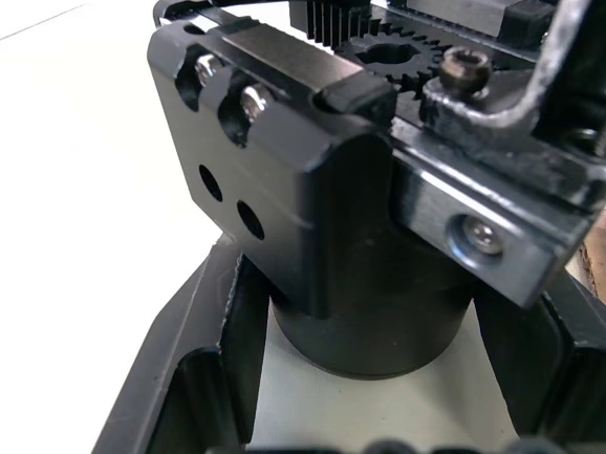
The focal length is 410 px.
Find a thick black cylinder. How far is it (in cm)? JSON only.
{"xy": [390, 336], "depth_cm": 7.4}
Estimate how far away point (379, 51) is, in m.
0.066
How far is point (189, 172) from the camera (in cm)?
6.5
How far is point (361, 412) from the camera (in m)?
0.084
